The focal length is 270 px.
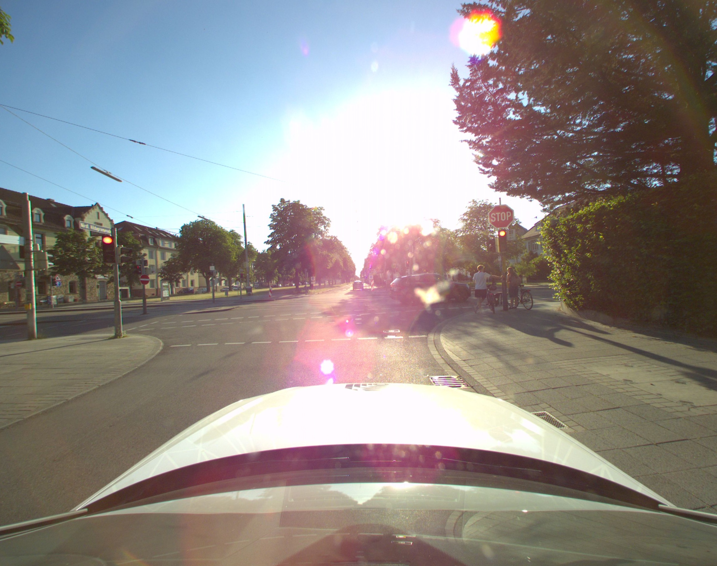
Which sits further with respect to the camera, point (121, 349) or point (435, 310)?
point (435, 310)

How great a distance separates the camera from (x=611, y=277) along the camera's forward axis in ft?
20.6

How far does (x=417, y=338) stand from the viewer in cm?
711

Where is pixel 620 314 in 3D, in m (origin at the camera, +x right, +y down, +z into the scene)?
(6.11, 0.78, 6.37)

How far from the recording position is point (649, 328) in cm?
569

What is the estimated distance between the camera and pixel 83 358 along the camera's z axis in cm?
563

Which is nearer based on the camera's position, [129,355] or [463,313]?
[129,355]

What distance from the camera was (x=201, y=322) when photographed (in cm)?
1148

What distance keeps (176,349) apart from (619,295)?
413 inches

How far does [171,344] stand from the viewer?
711cm

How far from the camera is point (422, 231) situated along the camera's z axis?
34.8m

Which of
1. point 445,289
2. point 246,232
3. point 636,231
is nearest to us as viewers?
point 636,231

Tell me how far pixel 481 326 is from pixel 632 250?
11.7ft

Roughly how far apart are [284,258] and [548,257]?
109 ft

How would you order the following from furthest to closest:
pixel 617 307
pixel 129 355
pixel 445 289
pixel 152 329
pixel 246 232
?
1. pixel 246 232
2. pixel 445 289
3. pixel 152 329
4. pixel 617 307
5. pixel 129 355

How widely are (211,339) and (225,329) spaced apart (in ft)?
5.62

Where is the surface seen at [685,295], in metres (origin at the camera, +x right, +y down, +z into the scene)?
(5.85, 0.24, 4.87)

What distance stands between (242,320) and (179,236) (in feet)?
188

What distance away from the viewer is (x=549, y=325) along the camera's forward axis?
22.9 feet

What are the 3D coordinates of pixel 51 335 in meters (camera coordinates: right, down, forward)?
(-11.76, 2.03, 10.12)

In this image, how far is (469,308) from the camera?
1243cm

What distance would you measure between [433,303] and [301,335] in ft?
30.0

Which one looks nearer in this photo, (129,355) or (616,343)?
(616,343)
